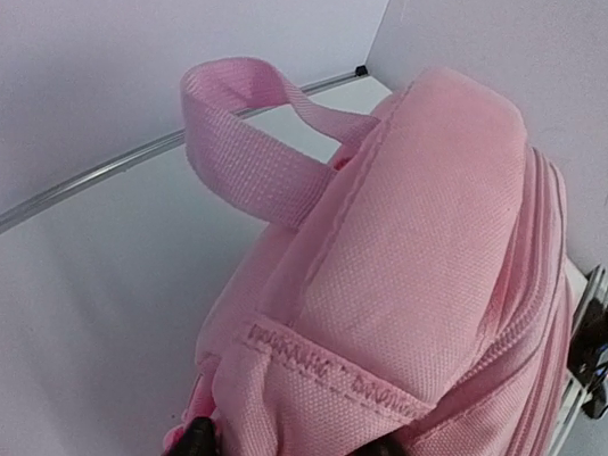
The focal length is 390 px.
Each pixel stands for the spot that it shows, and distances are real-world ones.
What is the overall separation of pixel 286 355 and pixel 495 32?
817 millimetres

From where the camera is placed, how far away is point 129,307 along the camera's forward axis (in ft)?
1.518

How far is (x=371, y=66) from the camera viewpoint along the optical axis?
93.5cm

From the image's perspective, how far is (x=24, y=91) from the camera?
1.303 ft

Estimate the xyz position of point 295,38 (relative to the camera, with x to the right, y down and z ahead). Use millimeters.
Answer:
(-15, -373, 700)

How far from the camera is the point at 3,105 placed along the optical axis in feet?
1.265

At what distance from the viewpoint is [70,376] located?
0.391 meters

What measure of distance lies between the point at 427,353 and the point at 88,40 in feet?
1.760

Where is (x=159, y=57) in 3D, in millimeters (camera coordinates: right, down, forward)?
(-218, -262, 527)

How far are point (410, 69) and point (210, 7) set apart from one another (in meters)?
0.525

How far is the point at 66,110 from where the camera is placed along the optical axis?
18.54 inches

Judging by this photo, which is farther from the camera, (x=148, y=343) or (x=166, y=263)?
(x=166, y=263)

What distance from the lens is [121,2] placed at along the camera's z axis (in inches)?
16.21

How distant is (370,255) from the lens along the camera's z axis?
0.086 metres

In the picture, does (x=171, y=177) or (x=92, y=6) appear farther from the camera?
(x=171, y=177)

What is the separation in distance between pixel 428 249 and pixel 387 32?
91.4 cm

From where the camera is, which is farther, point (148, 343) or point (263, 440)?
point (148, 343)

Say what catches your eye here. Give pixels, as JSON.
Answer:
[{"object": "carry handle", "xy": [245, 140]}]
